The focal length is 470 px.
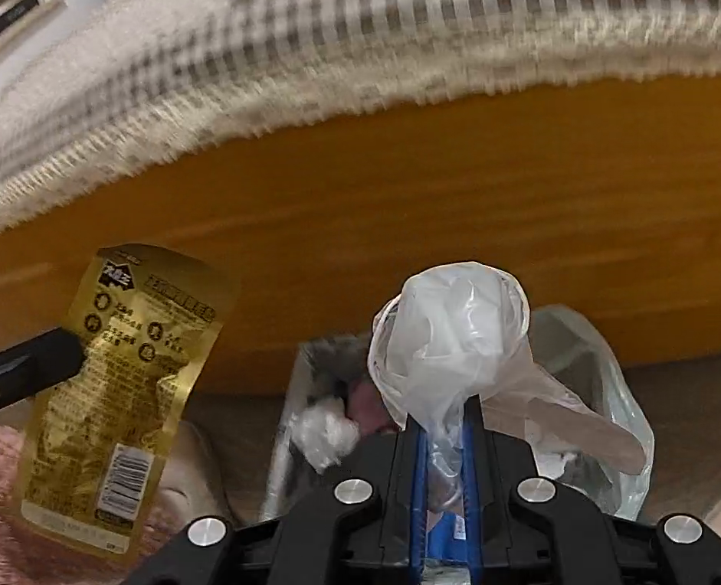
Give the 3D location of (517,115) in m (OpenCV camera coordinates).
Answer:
(0.075, -0.088, 0.212)

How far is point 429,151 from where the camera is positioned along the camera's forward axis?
24.1cm

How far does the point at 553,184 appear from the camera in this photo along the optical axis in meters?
0.244

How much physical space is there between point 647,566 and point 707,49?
0.215 meters

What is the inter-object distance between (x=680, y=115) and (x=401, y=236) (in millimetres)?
182

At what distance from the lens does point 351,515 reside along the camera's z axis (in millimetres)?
74

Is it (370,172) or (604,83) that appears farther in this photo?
(370,172)

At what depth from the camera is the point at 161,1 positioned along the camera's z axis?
34.0cm

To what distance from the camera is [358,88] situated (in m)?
0.213

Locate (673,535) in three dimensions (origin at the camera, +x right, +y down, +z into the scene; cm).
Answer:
(4.8, 4.0, 5.6)

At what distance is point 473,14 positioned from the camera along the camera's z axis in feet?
0.592

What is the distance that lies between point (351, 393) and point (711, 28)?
0.382 meters

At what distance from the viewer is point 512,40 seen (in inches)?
7.12

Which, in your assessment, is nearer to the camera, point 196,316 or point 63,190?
point 196,316

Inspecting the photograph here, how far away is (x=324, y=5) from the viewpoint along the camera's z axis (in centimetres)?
19.9

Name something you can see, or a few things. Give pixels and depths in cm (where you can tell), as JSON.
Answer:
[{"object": "crumpled clear plastic glove", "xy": [457, 339]}, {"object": "gold snack pouch", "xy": [123, 393], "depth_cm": 16.1}, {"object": "thin plastic bag", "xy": [610, 385], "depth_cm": 29.0}]

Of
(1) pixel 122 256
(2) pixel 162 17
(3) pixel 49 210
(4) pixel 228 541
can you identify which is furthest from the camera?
(3) pixel 49 210

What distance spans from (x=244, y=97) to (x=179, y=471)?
17.97 inches
